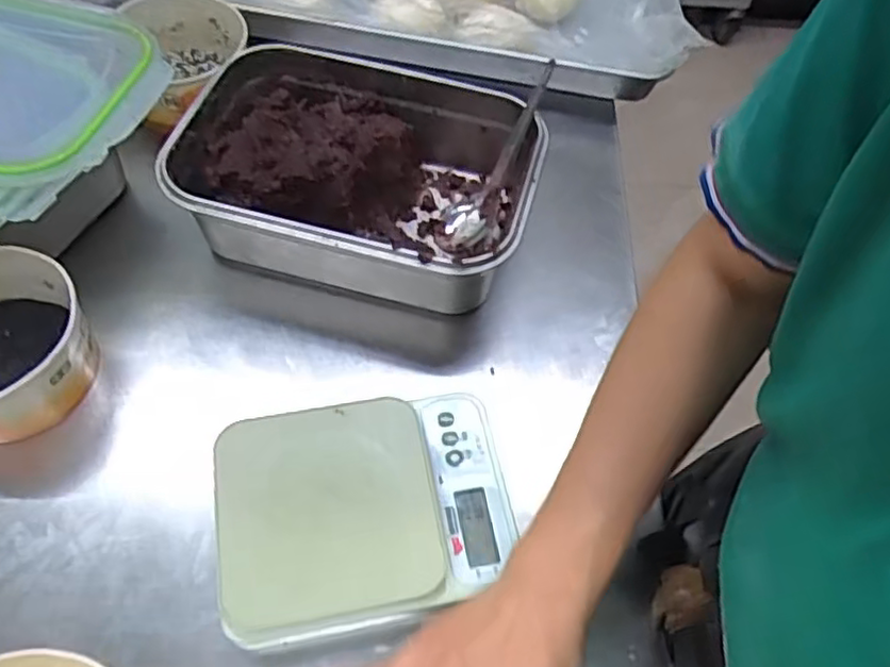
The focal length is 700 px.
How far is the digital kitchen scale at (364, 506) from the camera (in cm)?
47.1
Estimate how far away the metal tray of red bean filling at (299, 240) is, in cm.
59.0
